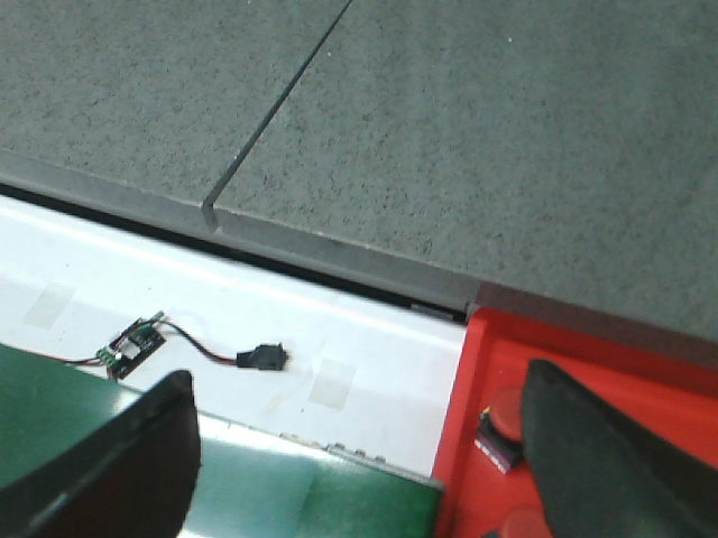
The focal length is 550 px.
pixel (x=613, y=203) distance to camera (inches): 17.6
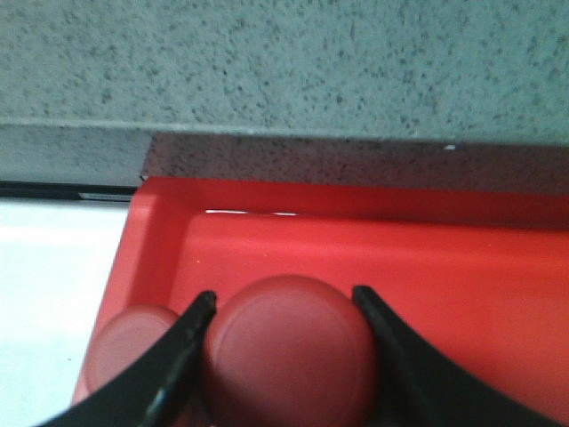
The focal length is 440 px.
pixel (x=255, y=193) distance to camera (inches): 9.3
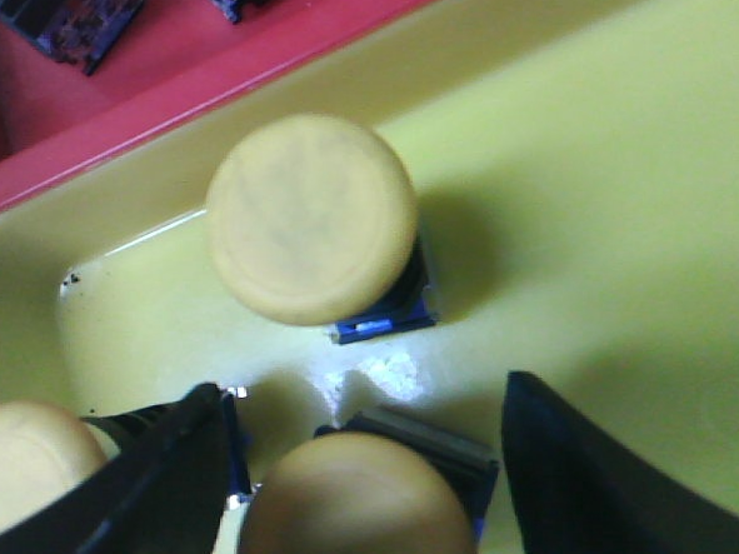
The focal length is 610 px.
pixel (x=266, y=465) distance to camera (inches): 7.1
